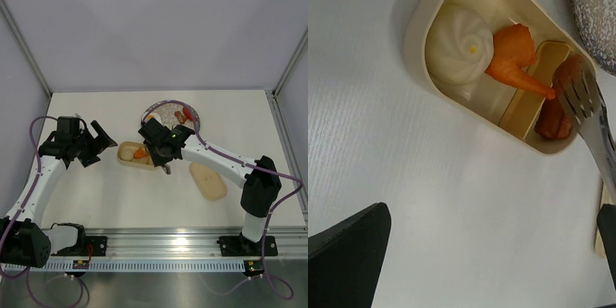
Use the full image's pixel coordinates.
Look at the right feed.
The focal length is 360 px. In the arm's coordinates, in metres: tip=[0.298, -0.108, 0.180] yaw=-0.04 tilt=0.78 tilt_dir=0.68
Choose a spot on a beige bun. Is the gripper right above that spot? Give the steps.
Beige bun: at (458, 43)
Spot straight below the gripper: (367, 122)
Error right in the picture ≈ 0.059 m
Error up in the picture ≈ 0.057 m
Picture right, in the arm's axes = (cos(yaw), sin(yaw)) = (cos(-0.04), sin(-0.04)) = (0.999, -0.040)
Picture up, in the arm's axes = (-sin(yaw), cos(yaw)) = (0.040, 0.999)
Move = error right × picture right + error up × picture up = 0.059 × (0.999, -0.040) + 0.057 × (0.040, 0.999) = (0.061, 0.055) m
Goal = tip + move = (0.298, -0.108) + (0.061, 0.055) = (0.359, -0.053) m
Length of the move = √(0.061² + 0.055²) = 0.082 m
Lined up (within 0.02 m)? 0.082 ≥ 0.02, so no
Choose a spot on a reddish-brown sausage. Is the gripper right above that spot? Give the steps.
Reddish-brown sausage: at (557, 116)
Spot straight below the gripper: (367, 122)
Error right in the picture ≈ 0.176 m
Error up in the picture ≈ -0.015 m
Picture right, in the arm's axes = (cos(yaw), sin(yaw)) = (cos(-0.04), sin(-0.04)) = (0.999, -0.040)
Picture up, in the arm's axes = (-sin(yaw), cos(yaw)) = (0.040, 0.999)
Move = error right × picture right + error up × picture up = 0.176 × (0.999, -0.040) + (-0.015) × (0.040, 0.999) = (0.175, -0.022) m
Goal = tip + move = (0.298, -0.108) + (0.175, -0.022) = (0.473, -0.130) m
Length of the move = √(0.175² + (-0.022)²) = 0.176 m
Lined up (within 0.02 m)? 0.176 ≥ 0.02, so no
